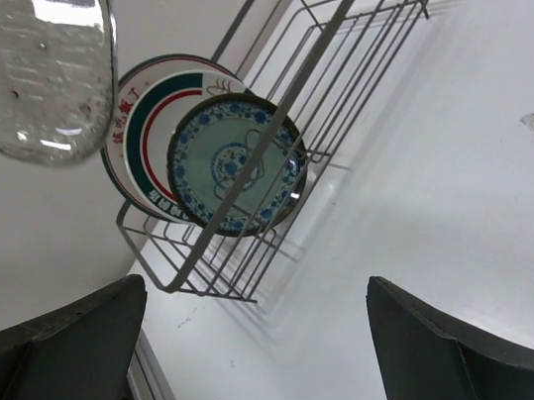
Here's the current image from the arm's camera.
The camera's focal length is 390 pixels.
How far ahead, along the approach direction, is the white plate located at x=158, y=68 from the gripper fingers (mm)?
351 millimeters
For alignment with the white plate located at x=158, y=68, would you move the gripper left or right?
left
